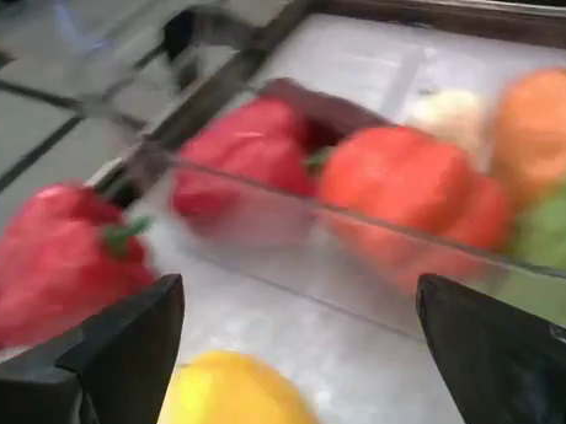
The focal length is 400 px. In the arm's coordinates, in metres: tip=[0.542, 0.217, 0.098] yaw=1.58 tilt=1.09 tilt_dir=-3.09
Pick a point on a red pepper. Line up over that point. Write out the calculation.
Red pepper: pixel (57, 261)
Where the gripper would land: (305, 404)
Offset right in the picture ≈ -0.098 m
Offset up in the picture ≈ 0.038 m
Picture right, in the arm's axes = (cos(yaw), sin(yaw)) = (cos(1.58), sin(1.58)) = (-0.009, 1.000)
Picture up, in the arm's axes = (-sin(yaw), cos(yaw)) = (-1.000, -0.009)
Move = offset right × picture right + offset up × picture up = -0.098 × (-0.009, 1.000) + 0.038 × (-1.000, -0.009) = (-0.037, -0.098) m
New position = tip + move = (0.542, 0.217) + (-0.037, -0.098) = (0.505, 0.119) m
Distance to move = √((-0.037)² + (-0.098)²) = 0.105 m
Lined up already (within 0.02 m)? 0.105 ≥ 0.02, so no
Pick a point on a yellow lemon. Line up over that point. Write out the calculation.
Yellow lemon: pixel (233, 396)
Where the gripper would land: (305, 404)
Offset right in the picture ≈ -0.026 m
Offset up in the picture ≈ -0.010 m, ignoring height (the point only appears above the landing spot because of the viewpoint)
Picture right, in the arm's axes = (cos(yaw), sin(yaw)) = (cos(1.58), sin(1.58)) = (-0.009, 1.000)
Picture up, in the arm's axes = (-sin(yaw), cos(yaw)) = (-1.000, -0.009)
Move = offset right × picture right + offset up × picture up = -0.026 × (-0.009, 1.000) + (-0.010) × (-1.000, -0.009) = (0.010, -0.026) m
New position = tip + move = (0.542, 0.217) + (0.010, -0.026) = (0.552, 0.191) m
Distance to move = √(0.010² + (-0.026)²) = 0.028 m
Lined up already (within 0.02 m)? 0.028 ≥ 0.02, so no
